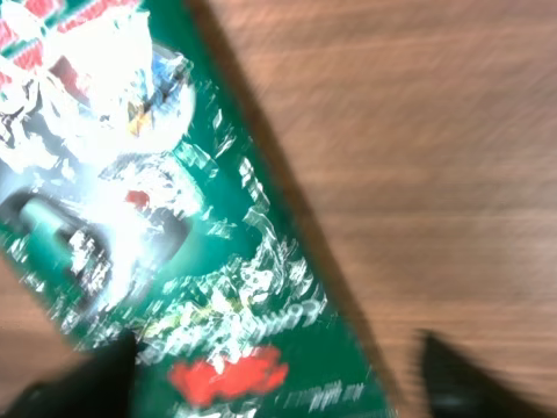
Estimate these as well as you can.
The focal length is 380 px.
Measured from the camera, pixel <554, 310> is 0.16 m away.
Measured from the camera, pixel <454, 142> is 0.13 m away.
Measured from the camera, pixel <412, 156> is 0.14 m away.
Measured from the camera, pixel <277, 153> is 0.14 m away.
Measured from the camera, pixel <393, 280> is 0.17 m away.
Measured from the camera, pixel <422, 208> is 0.15 m away.
